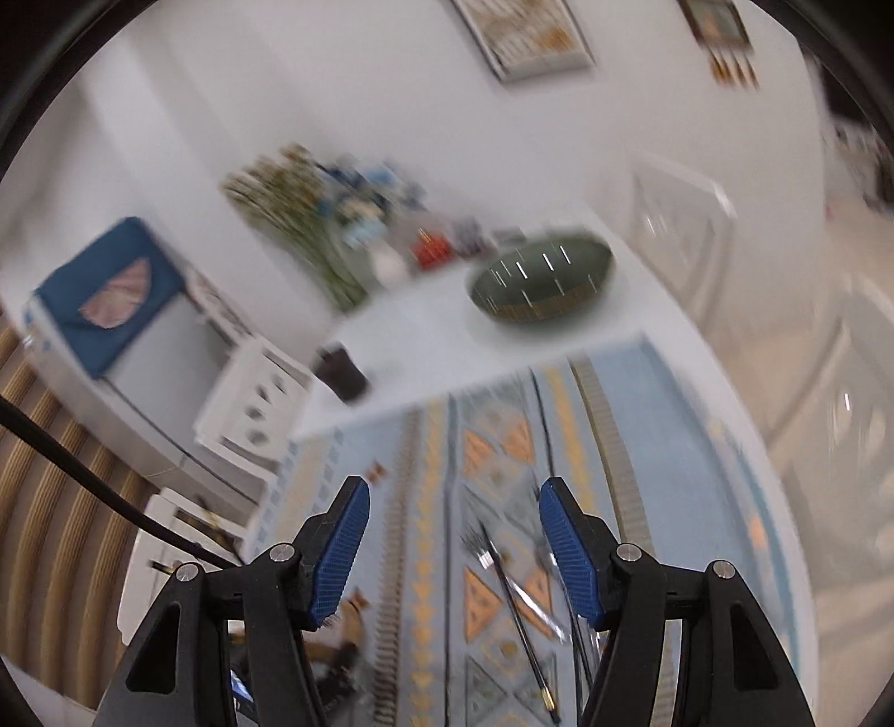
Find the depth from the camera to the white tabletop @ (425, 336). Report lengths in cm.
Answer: 70 cm
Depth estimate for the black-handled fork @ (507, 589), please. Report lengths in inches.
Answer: 12 in
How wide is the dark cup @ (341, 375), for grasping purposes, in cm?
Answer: 7 cm
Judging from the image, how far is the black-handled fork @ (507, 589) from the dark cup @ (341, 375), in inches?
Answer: 18 in
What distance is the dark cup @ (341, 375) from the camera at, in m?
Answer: 0.61 m
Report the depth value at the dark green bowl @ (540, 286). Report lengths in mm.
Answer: 589 mm
